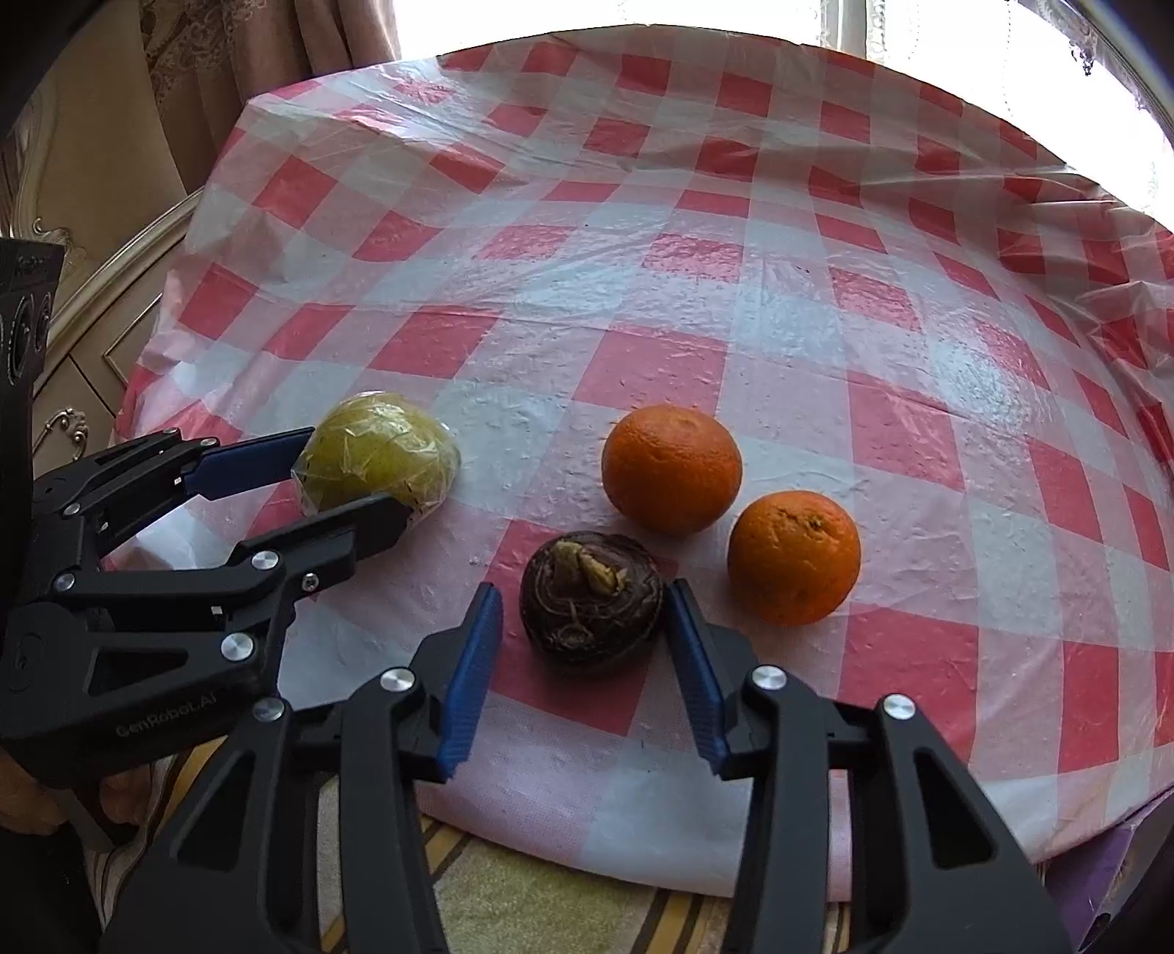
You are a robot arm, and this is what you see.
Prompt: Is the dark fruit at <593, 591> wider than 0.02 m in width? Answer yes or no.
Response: Yes.

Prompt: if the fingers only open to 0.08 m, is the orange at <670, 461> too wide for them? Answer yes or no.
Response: No.

